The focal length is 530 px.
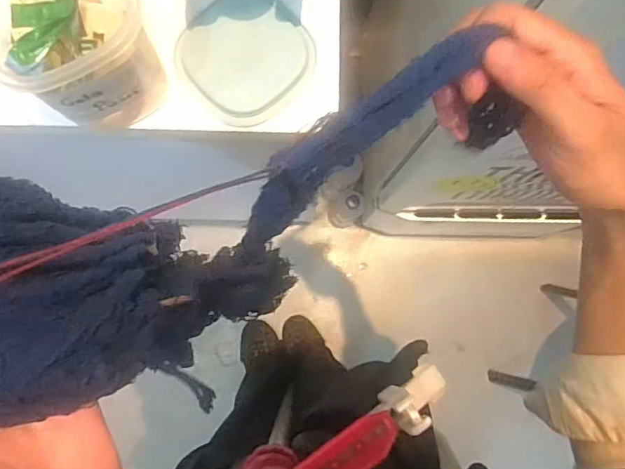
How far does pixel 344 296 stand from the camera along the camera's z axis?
56.99 inches

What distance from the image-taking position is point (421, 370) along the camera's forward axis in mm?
323

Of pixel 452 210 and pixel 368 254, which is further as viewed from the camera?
pixel 368 254

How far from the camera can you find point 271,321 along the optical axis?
1.44 metres

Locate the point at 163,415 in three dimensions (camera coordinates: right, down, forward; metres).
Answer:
(-0.403, 0.485, 1.428)

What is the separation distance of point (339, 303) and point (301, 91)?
96.2 cm

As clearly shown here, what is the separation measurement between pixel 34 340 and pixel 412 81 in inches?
7.79

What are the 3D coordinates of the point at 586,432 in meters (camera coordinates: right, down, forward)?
(0.178, 0.129, 0.354)

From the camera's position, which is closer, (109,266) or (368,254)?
(109,266)

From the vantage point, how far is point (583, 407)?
1.164ft

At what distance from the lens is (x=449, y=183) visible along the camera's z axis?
34.83 inches

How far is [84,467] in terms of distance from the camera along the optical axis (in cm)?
24.1

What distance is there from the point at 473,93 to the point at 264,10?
37.5 centimetres

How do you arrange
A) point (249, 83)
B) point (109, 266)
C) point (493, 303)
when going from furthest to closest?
point (493, 303) → point (249, 83) → point (109, 266)

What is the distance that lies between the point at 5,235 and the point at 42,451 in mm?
96

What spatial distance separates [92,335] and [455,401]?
1.40 m

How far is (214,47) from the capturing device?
1.785 ft

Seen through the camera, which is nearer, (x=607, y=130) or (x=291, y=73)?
(x=607, y=130)

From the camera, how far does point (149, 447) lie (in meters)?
1.41

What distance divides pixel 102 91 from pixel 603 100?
388mm

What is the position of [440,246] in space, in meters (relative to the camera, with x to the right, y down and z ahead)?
(0.342, 0.032, 1.418)

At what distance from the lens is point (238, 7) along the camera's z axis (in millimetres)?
559

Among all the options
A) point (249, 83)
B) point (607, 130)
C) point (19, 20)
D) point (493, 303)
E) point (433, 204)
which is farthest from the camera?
point (493, 303)
